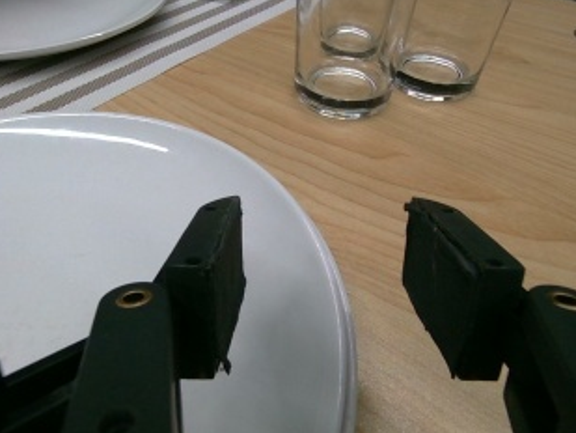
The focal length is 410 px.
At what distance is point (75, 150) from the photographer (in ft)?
0.56

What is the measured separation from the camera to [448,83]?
0.23m

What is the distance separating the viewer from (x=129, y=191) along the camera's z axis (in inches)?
6.49

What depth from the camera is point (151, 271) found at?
0.14 meters

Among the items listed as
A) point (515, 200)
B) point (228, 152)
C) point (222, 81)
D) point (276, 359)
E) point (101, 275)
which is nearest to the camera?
point (276, 359)

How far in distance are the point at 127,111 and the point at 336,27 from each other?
0.392ft

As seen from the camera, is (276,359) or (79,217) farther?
(79,217)

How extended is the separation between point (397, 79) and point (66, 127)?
18.2 centimetres

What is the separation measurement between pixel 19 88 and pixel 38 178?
102 millimetres

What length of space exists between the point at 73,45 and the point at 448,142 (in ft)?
0.73

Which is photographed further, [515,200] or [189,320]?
[515,200]

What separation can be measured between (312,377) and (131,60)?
0.777 ft

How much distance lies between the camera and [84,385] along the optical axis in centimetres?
5.0

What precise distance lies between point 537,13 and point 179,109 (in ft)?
1.10

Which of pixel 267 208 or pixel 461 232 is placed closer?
pixel 461 232

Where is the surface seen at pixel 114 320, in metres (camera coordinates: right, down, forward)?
(-0.027, 0.016, 0.062)

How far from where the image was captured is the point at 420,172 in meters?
0.20

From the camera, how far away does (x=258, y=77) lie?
0.25 metres

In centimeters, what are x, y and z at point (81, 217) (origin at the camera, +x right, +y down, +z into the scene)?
(-8.1, 0.0, 15.8)

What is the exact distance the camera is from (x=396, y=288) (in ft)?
0.49

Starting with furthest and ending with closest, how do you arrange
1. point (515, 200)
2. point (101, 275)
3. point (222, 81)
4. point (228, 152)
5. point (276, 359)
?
point (222, 81) → point (515, 200) → point (228, 152) → point (101, 275) → point (276, 359)

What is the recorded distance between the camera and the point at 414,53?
228 mm

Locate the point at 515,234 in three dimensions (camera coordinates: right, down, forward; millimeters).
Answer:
(96, 7, 170)
